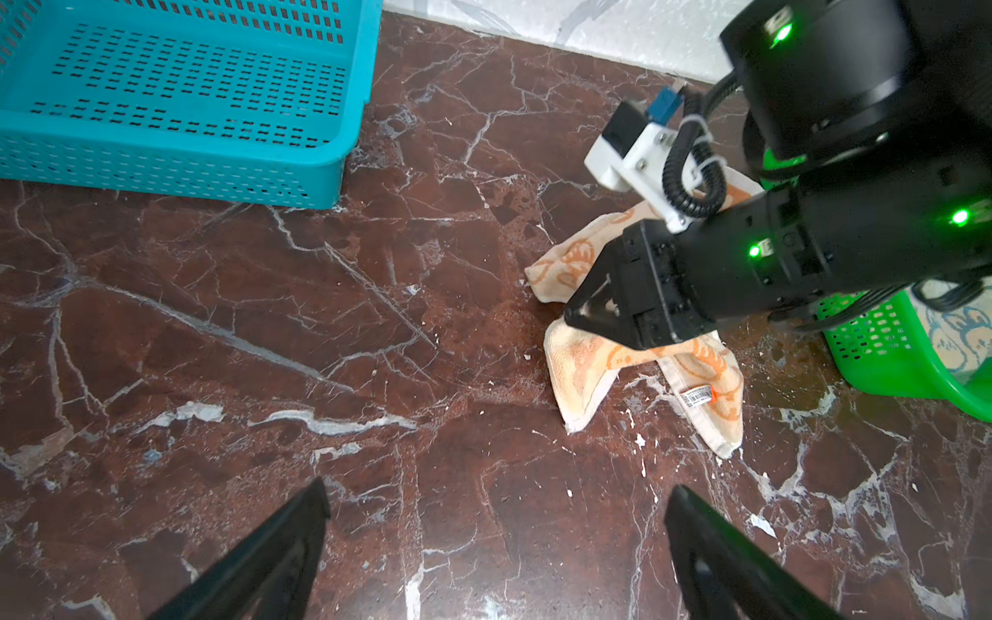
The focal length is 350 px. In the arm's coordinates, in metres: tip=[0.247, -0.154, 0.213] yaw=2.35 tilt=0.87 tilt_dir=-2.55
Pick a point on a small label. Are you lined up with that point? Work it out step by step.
Small label: pixel (695, 396)
Spot straight below the gripper: (435, 477)
Offset right in the picture ≈ 0.249 m
Offset up in the picture ≈ 0.064 m
Picture right, in the arm's axes = (cos(yaw), sin(yaw)) = (cos(2.35), sin(2.35)) = (-0.703, 0.711)
Picture up, in the arm's axes = (-sin(yaw), cos(yaw)) = (-0.711, -0.703)
Move = offset right * picture right + offset up * picture up = 0.249 * (-0.703, 0.711) + 0.064 * (-0.711, -0.703) = (-0.221, 0.132) m
Target = tip + move = (0.247, -0.154) + (-0.221, 0.132) = (0.026, -0.022) m
Length of the move = sqrt((-0.221)^2 + 0.132^2) = 0.257 m
Lined up (within 0.02 m)? 0.257 >= 0.02, so no
